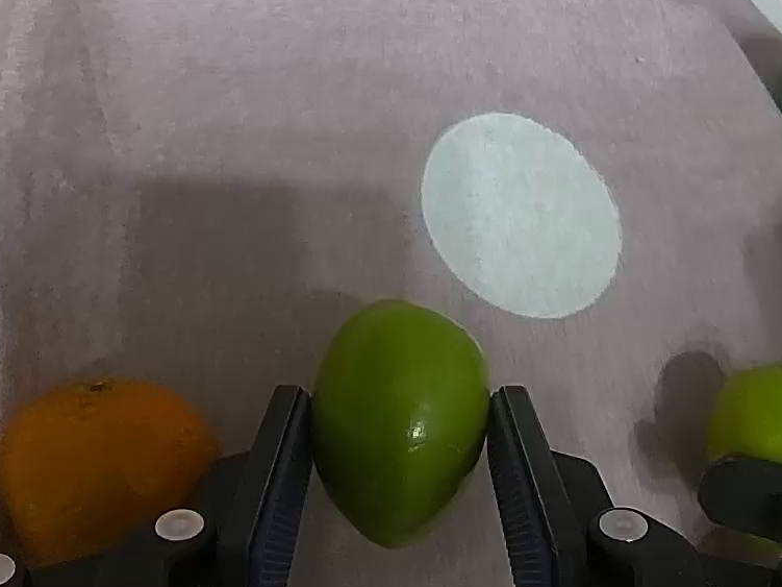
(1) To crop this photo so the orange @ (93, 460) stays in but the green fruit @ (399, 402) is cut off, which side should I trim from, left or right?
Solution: right
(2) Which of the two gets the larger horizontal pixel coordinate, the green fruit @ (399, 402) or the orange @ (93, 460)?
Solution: the green fruit
